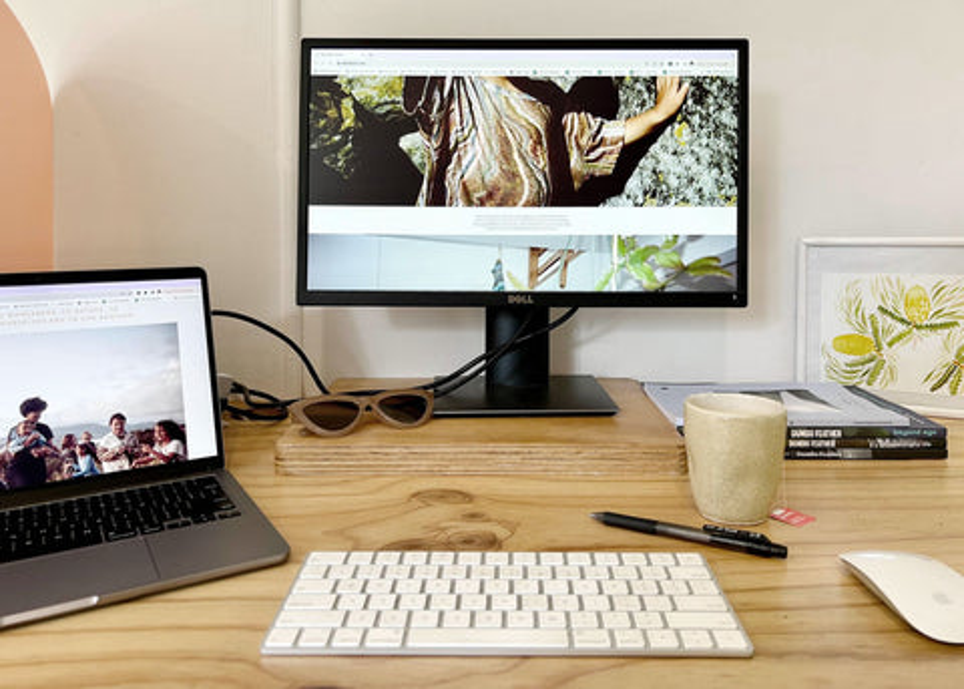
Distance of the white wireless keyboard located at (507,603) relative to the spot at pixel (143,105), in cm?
~70.5 cm
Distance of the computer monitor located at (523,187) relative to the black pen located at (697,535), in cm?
~40.1 cm
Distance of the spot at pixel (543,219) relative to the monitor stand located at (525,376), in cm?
~16.8 cm
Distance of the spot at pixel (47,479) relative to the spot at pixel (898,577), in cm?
~64.4 cm
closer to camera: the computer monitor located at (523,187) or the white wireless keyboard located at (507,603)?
the white wireless keyboard
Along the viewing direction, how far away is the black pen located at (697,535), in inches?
~29.5 in
